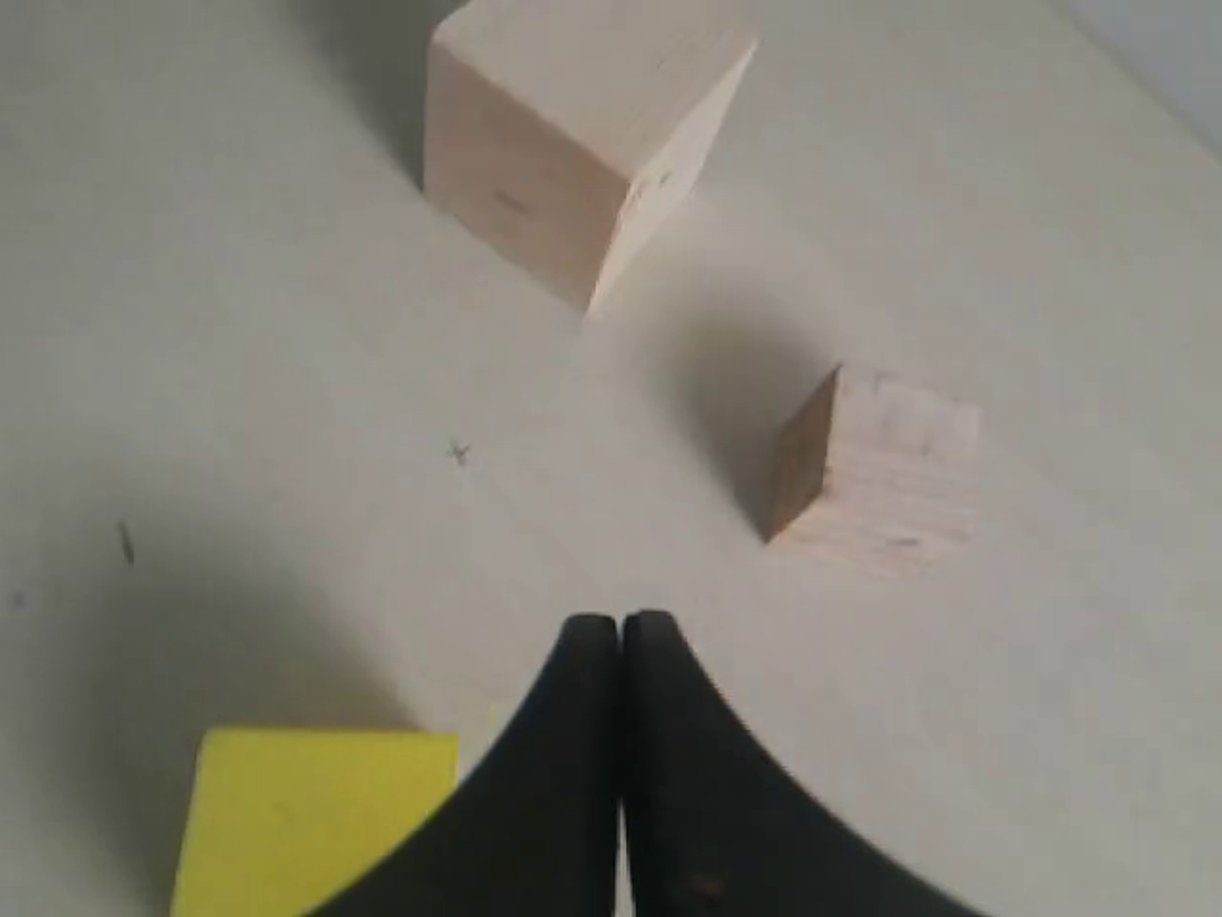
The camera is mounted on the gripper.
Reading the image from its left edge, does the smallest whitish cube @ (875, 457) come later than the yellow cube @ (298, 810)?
yes
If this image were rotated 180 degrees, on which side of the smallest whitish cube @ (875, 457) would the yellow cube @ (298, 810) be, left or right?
right
